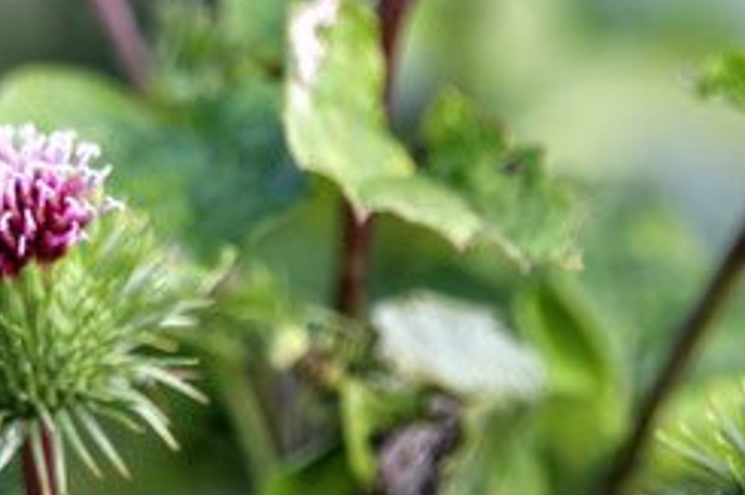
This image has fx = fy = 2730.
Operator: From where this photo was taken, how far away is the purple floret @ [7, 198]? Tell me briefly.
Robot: Looks like 194mm.
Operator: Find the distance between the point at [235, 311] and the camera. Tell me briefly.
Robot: Around 221mm.
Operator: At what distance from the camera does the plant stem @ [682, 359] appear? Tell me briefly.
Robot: Approximately 234mm.
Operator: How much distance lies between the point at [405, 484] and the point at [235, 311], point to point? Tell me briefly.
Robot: ~19mm
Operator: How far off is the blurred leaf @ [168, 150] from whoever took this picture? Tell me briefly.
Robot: It's roughly 220mm from the lens.
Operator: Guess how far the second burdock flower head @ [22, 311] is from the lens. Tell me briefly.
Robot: Maybe 196mm.
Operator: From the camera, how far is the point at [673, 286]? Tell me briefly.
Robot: 263mm, roughly.
